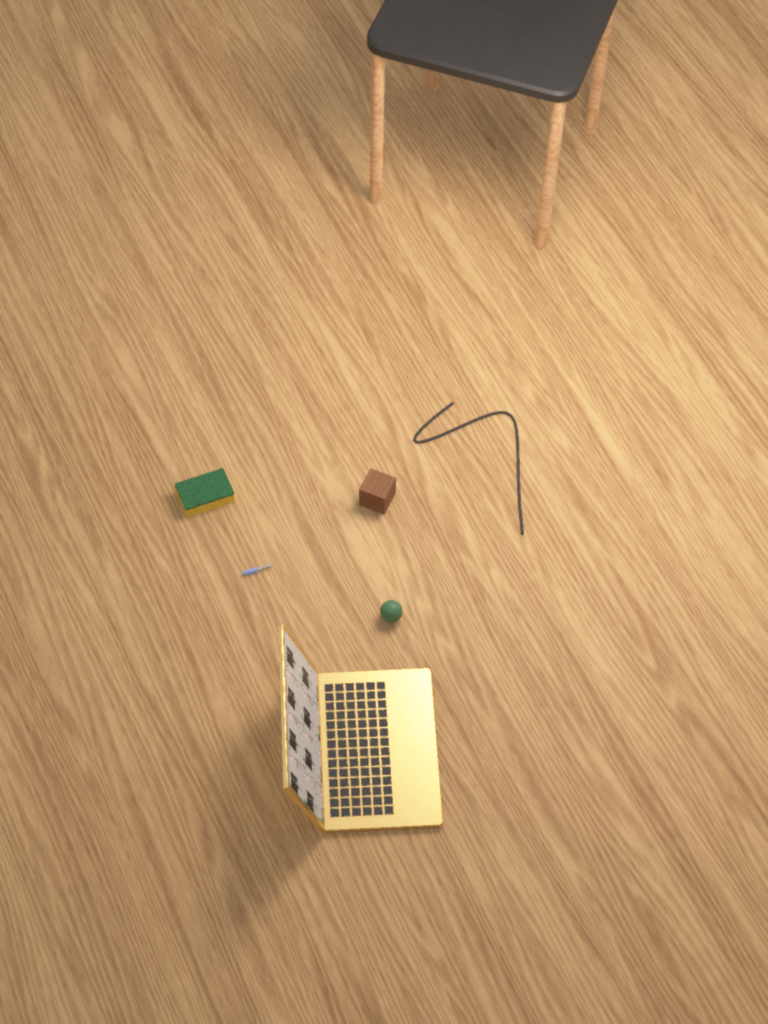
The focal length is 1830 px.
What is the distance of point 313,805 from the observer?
313.9cm

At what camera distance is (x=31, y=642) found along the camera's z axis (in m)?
3.388

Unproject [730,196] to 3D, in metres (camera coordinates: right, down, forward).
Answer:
(0.766, -0.697, 4.038)

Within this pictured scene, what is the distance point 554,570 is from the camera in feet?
11.456

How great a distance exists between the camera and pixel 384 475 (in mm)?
3541

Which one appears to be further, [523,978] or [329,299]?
[329,299]

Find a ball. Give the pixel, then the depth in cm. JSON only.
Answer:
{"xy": [391, 611], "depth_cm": 339.0}

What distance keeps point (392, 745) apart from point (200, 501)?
0.630 metres

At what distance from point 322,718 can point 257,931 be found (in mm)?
410

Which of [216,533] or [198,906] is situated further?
[216,533]

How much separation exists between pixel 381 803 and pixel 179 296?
1240 mm

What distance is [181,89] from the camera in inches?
165.26

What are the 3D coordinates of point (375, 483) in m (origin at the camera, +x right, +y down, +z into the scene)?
(-0.016, -0.055, 3.531)

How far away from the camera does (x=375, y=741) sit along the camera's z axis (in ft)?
10.733

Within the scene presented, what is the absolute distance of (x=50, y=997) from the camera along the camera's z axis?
301.8 centimetres

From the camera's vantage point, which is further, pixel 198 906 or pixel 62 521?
pixel 62 521

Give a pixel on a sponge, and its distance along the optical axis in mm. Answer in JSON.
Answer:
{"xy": [205, 492], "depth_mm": 3542}

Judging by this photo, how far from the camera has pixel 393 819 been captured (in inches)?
125.57

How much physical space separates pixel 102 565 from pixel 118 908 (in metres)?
0.691
